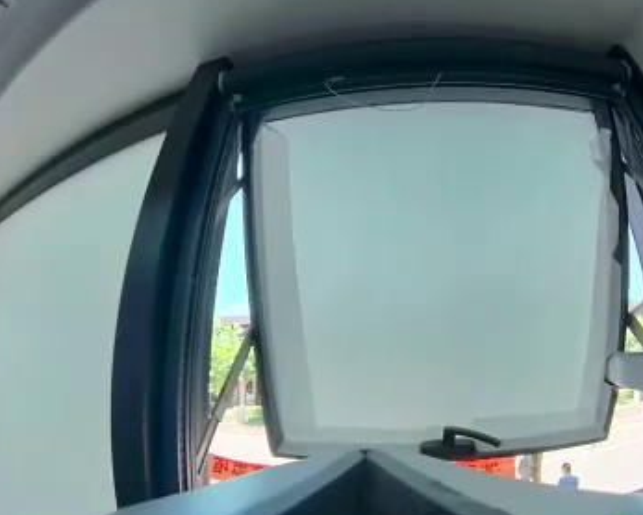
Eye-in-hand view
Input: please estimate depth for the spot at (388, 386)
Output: 527 mm
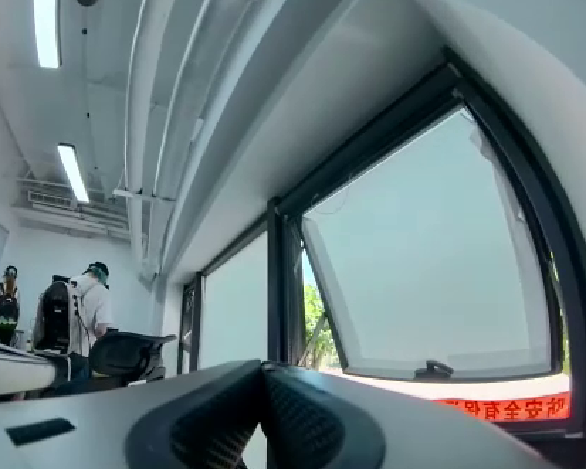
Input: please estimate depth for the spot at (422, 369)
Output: 637 mm
